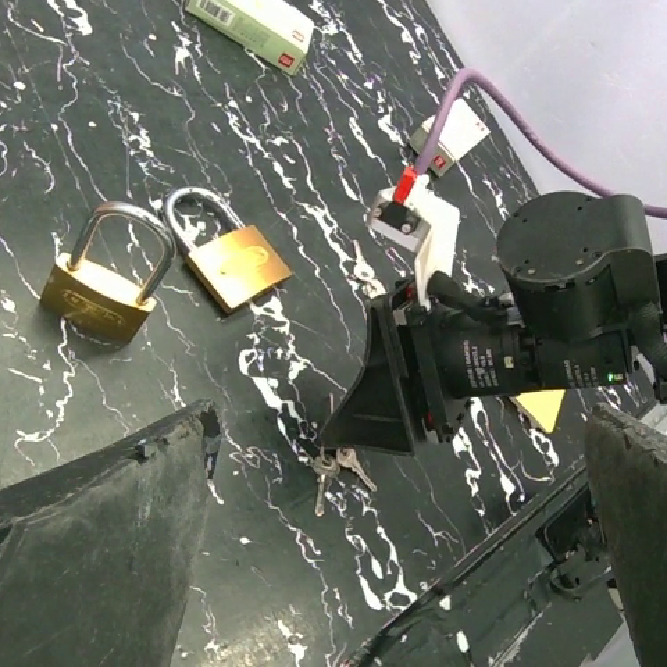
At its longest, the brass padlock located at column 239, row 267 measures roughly 4.0 inches.
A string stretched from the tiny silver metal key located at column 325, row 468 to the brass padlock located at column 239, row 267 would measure 6.3 inches.
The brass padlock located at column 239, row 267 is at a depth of 17.4 inches.
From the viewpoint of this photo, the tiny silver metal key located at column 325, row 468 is 17.0 inches away.
